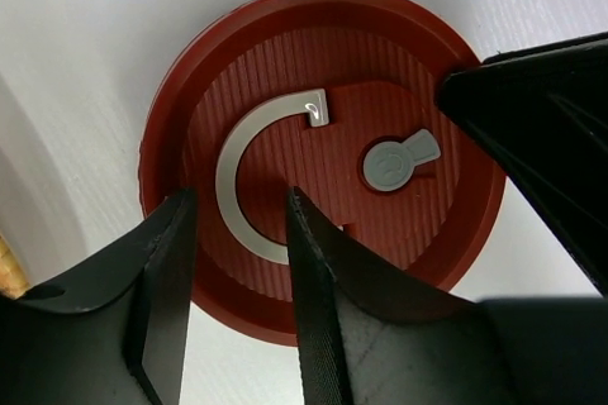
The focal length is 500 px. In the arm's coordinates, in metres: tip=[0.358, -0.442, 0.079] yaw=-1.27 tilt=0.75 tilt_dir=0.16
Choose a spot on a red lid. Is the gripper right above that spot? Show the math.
Red lid: at (359, 43)
Where the gripper would land: (237, 199)
Offset right in the picture: about 0.037 m
Offset up in the picture: about 0.046 m
Picture right, in the arm's axes = (cos(yaw), sin(yaw)) = (cos(-1.27), sin(-1.27)) = (0.296, -0.955)
Picture up, in the arm's axes = (-sin(yaw), cos(yaw)) = (0.955, 0.296)
Move = offset right * picture right + offset up * picture up = 0.037 * (0.296, -0.955) + 0.046 * (0.955, 0.296) = (0.055, -0.022) m
New position = tip + move = (0.358, -0.442) + (0.055, -0.022) = (0.413, -0.464) m
Distance to move = sqrt(0.055^2 + (-0.022)^2) = 0.059 m
Lined up (within 0.02 m)? 0.059 >= 0.02, so no
